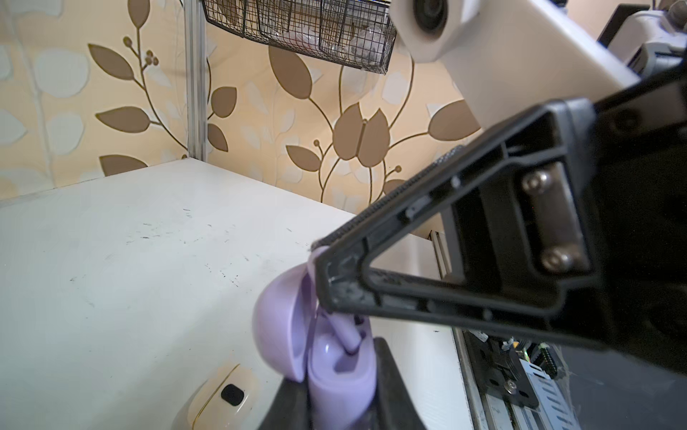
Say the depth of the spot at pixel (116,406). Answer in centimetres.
Approx. 19.4 centimeters

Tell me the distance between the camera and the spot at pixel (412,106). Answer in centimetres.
Approx. 56.3 centimeters

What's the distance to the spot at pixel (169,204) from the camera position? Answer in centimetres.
Approx. 45.5 centimeters

